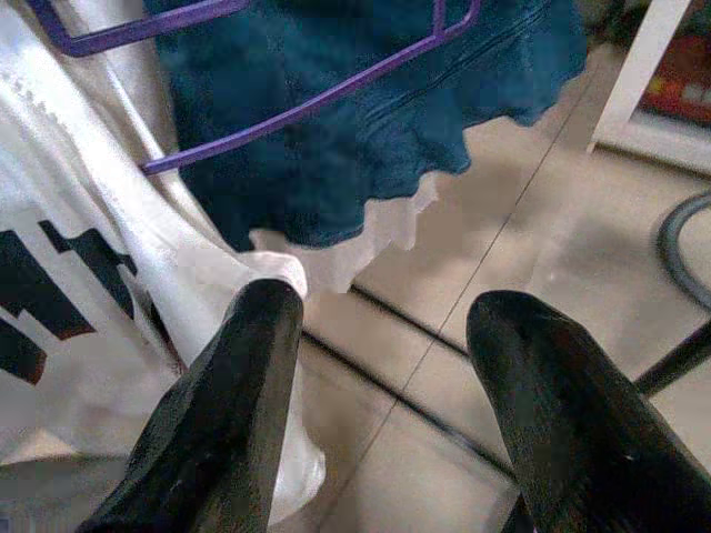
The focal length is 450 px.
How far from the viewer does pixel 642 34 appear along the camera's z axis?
0.808 meters

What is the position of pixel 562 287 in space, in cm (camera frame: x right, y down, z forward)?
(39.7, 4.9, 85.4)

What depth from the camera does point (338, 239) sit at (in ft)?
1.288

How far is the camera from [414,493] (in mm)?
687

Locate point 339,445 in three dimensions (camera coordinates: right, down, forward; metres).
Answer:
(-0.024, 0.303, 0.737)

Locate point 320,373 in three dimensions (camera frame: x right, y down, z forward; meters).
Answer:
(-0.060, 0.201, 0.806)

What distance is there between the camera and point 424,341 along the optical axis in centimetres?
82.3

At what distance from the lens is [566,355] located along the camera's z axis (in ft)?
0.229

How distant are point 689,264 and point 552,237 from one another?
246 mm

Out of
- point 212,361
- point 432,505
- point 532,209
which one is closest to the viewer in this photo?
point 212,361

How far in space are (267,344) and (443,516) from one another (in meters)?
0.710

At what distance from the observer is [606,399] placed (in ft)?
0.203

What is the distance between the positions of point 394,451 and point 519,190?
60.5 cm

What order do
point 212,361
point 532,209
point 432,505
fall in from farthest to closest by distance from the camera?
point 532,209, point 432,505, point 212,361

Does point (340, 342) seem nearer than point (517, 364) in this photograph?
No

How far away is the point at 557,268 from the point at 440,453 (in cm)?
42.4

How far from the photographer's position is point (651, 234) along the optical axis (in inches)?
35.31

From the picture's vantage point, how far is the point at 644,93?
0.923m

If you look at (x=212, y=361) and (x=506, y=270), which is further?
(x=506, y=270)

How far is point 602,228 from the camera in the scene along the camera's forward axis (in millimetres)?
919

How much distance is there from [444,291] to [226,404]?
0.828 metres

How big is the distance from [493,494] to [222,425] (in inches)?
28.77

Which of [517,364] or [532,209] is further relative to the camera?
[532,209]
